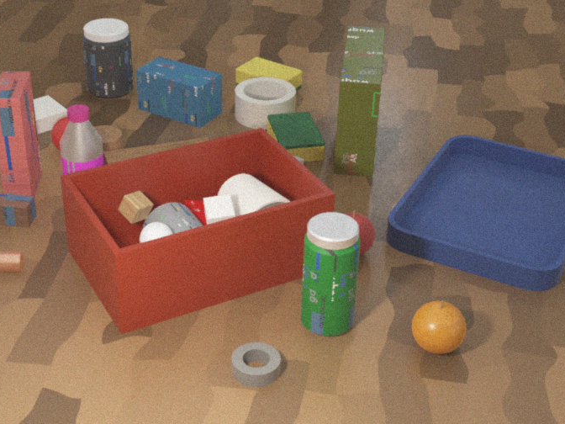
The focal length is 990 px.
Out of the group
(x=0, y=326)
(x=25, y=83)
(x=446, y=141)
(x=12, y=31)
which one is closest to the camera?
(x=0, y=326)

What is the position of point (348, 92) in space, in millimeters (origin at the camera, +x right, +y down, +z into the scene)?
(98, -177, 1470)

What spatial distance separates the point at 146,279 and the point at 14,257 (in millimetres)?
220

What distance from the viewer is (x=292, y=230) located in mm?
1267

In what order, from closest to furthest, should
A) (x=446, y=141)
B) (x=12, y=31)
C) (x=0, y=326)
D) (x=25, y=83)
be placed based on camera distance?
(x=0, y=326) < (x=25, y=83) < (x=446, y=141) < (x=12, y=31)

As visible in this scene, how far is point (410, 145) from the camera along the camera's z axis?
1633 mm

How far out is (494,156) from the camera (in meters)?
1.59

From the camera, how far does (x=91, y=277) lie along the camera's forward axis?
1277 mm

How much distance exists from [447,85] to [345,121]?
40.3 centimetres

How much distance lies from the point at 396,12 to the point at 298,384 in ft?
3.88

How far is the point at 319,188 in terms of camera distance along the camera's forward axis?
128.7 centimetres

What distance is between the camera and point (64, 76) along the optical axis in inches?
71.63

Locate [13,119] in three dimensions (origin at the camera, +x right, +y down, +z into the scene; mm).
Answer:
(-376, -130, 1374)

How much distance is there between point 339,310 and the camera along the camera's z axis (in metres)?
1.19

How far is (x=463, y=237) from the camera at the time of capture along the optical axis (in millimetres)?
1405

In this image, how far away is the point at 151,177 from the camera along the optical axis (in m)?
1.35

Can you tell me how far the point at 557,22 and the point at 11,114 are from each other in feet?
4.04

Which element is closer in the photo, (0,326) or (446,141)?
(0,326)

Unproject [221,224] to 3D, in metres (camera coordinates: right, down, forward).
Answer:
(-0.074, 0.015, 1.206)

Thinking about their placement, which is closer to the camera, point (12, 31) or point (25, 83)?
point (25, 83)

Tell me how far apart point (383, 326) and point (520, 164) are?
47.1 cm

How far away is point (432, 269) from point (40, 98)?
2.476ft

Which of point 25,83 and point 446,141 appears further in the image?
point 446,141
